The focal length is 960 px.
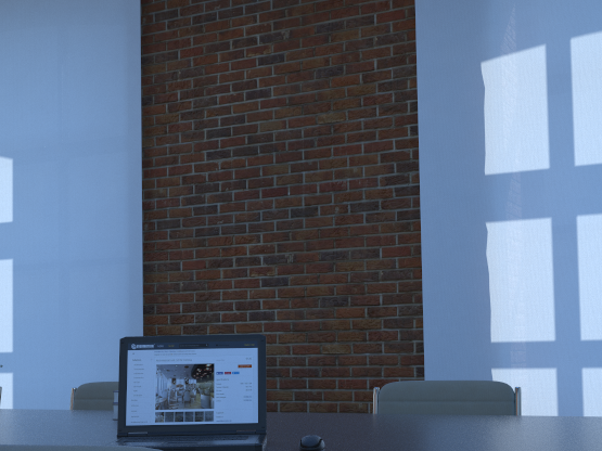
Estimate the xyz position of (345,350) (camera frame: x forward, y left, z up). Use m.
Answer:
(5.35, -0.25, -0.70)

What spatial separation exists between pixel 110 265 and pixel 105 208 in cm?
36

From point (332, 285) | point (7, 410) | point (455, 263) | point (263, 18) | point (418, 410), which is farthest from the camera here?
point (263, 18)

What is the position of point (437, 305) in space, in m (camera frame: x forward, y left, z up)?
(5.06, -0.72, -0.42)

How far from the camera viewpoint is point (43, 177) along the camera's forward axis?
6.38 m

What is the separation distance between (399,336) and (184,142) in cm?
185

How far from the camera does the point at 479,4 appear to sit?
5136 mm

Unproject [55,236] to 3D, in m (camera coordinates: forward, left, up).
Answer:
(6.28, 1.59, -0.08)

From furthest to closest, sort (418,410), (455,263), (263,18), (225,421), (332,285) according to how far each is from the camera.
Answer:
(263,18)
(332,285)
(455,263)
(418,410)
(225,421)

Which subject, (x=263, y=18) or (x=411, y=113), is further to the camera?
(x=263, y=18)

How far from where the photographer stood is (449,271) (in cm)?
505

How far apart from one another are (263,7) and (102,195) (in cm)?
155

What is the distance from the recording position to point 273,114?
5.72 metres

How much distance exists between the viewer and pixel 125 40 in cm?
619

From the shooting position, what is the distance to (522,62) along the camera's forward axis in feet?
16.4

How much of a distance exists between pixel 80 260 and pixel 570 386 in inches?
125

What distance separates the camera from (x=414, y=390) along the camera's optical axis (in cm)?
355

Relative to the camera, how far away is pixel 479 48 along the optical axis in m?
5.11

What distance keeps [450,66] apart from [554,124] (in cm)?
66

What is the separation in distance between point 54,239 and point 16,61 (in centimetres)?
127

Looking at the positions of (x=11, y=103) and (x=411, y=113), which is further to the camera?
(x=11, y=103)

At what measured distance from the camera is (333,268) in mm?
5436

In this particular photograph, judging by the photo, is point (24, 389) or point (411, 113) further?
point (24, 389)
